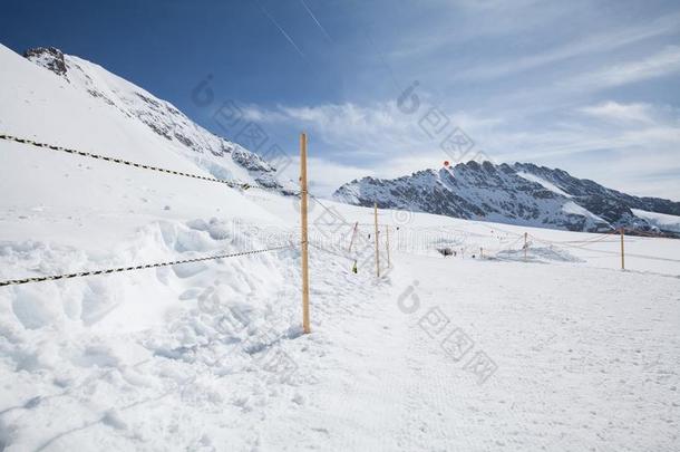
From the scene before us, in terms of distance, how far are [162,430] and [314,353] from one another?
7.38 feet

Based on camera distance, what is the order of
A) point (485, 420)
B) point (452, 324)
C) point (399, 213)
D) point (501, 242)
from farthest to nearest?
point (399, 213) → point (501, 242) → point (452, 324) → point (485, 420)

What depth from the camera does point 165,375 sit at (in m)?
4.13

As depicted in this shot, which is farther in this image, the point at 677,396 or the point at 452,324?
the point at 452,324

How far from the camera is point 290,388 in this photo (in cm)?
417

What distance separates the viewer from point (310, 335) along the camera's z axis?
5.78 m

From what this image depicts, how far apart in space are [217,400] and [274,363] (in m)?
1.04

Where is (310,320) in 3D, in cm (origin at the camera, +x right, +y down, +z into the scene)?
(-52, 165, 649)

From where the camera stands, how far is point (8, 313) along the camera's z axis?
162 inches

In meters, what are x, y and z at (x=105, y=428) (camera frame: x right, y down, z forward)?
(-1.96, 1.69, 3.11)

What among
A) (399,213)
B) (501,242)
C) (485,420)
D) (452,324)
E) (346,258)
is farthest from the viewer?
(399,213)

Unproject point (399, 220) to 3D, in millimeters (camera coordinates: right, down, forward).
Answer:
(9597, -897, 59781)

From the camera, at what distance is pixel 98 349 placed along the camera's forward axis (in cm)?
413

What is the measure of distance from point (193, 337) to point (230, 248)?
3799 millimetres

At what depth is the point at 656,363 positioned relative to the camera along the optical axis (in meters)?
4.83

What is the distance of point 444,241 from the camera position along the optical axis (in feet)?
133

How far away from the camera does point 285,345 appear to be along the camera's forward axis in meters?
5.34

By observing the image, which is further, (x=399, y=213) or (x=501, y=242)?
(x=399, y=213)

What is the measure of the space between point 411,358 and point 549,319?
3482 millimetres

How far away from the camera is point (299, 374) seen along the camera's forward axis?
14.8 ft

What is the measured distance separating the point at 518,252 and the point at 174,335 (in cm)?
2630

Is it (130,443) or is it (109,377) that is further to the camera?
(109,377)

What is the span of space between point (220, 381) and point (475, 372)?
3158mm
